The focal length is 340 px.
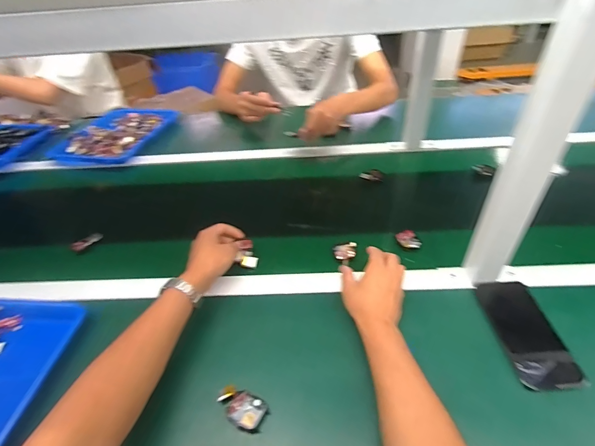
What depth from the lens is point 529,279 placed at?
0.533 m

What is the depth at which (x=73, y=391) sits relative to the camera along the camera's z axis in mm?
339

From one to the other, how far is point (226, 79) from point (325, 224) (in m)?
0.572

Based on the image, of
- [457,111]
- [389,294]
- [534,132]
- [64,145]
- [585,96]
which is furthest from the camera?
[457,111]

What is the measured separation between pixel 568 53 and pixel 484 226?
238 mm

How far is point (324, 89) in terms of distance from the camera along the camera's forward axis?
1.140 m

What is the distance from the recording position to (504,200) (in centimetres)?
44.9

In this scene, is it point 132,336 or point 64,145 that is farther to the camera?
point 64,145

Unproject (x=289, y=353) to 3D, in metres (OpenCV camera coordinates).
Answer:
(-0.011, 0.181, 0.474)

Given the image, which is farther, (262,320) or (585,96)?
(262,320)

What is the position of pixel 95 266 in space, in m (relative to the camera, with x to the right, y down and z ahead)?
(-0.395, 0.084, 0.666)

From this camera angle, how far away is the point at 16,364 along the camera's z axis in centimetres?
47.7

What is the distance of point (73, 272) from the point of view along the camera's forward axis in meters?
0.650

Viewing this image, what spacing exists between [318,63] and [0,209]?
1.114 m

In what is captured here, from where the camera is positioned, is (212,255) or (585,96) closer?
(585,96)

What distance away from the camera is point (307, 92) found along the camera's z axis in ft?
3.819

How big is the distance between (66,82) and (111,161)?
1.391 ft

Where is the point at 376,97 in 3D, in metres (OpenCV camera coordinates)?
(0.211, -0.335, 0.913)

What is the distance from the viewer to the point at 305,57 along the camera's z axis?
1.055 meters

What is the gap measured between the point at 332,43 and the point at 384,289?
0.824 m

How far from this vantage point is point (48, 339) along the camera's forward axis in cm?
49.0

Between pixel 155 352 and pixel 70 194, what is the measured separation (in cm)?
106.3

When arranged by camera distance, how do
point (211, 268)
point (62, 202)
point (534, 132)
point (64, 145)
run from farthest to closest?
point (62, 202) > point (64, 145) > point (211, 268) > point (534, 132)
